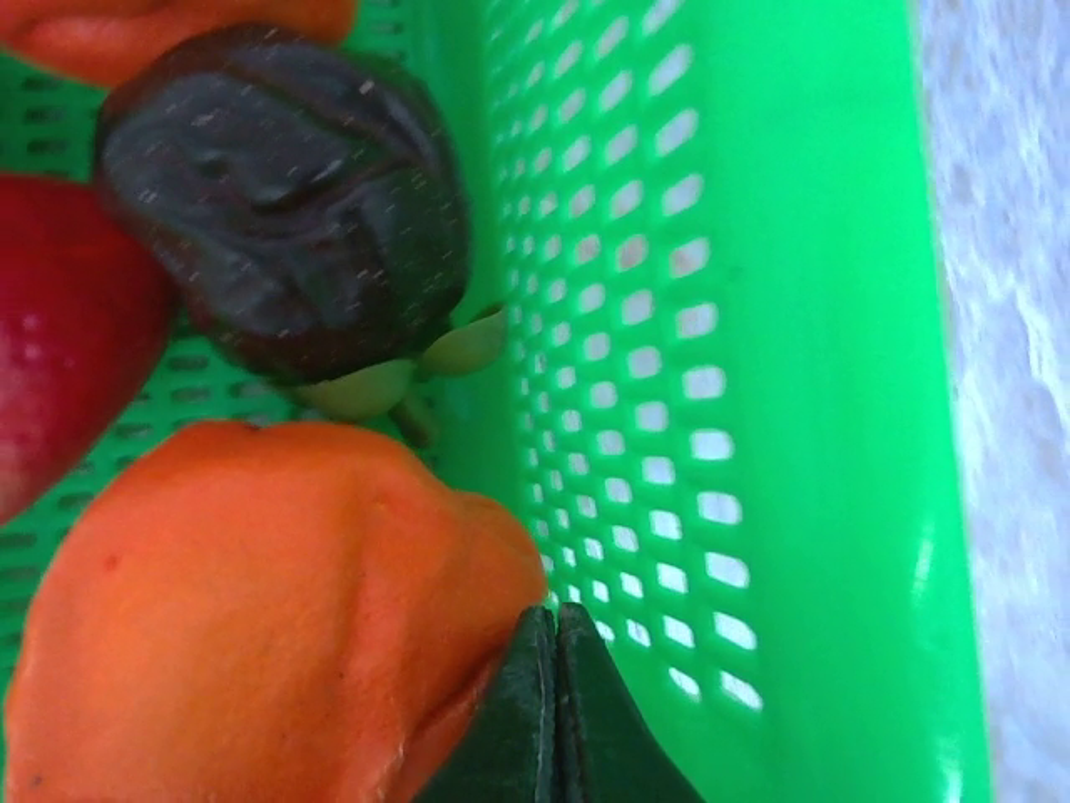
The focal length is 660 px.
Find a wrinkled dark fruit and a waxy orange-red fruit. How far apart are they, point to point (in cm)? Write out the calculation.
Wrinkled dark fruit: at (293, 218), depth ≈ 10.0 cm
Waxy orange-red fruit: at (251, 619), depth ≈ 8.2 cm
Offset in the image plane ≈ 5.6 cm
Depth offset = 10.0 - 8.2 = 1.8 cm
Total distance = sqrt(offset in the image plane^2 + depth offset^2) = sqrt(5.6^2 + 1.8^2) = 5.9 cm
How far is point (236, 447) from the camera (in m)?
0.094
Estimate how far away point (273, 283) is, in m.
0.102
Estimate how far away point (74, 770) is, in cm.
7.7
